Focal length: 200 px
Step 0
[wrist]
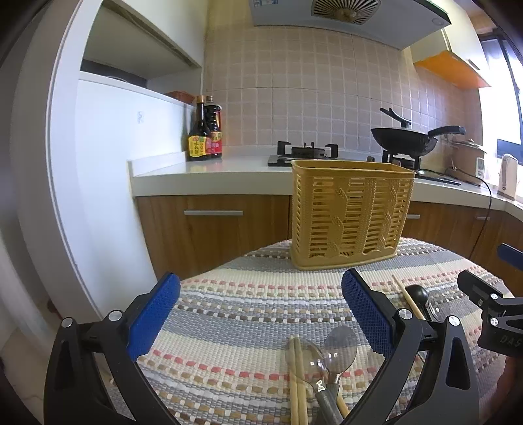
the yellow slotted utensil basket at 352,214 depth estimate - 24.6 centimetres.
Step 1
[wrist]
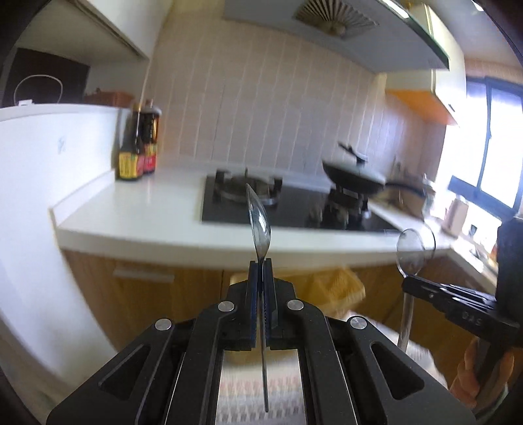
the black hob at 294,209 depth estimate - 61.8 centimetres.
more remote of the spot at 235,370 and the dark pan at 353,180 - The dark pan at 353,180.
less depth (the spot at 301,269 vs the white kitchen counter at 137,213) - The spot at 301,269.
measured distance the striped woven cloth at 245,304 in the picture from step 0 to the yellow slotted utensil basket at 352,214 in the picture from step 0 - 17.6 centimetres.
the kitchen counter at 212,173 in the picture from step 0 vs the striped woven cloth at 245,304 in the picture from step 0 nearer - The striped woven cloth.
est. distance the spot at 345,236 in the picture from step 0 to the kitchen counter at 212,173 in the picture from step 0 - 29.7 centimetres.
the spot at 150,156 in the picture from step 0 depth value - 50.8 centimetres.
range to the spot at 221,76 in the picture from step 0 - 83.6 centimetres.
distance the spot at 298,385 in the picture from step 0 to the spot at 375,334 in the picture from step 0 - 11.0 centimetres.
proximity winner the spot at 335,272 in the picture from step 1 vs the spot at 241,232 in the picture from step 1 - The spot at 335,272 in the picture from step 1.
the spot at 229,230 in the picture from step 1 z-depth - 41.8 centimetres.
